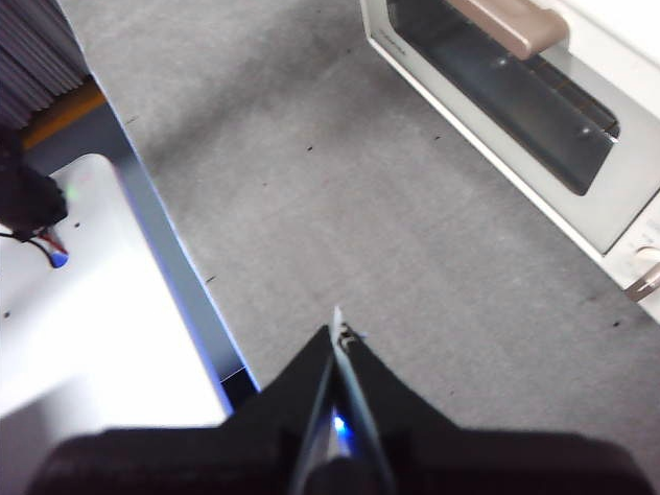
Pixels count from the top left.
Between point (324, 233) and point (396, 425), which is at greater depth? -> point (324, 233)
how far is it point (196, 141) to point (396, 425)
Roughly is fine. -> 46 centimeters
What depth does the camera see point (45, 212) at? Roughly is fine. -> 47 centimeters
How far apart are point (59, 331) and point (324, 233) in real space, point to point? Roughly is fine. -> 26 centimeters
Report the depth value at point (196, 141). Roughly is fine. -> 49 centimeters
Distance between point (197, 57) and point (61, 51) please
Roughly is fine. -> 131 centimeters
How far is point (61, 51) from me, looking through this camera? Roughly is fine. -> 155 centimeters
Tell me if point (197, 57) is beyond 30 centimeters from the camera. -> yes
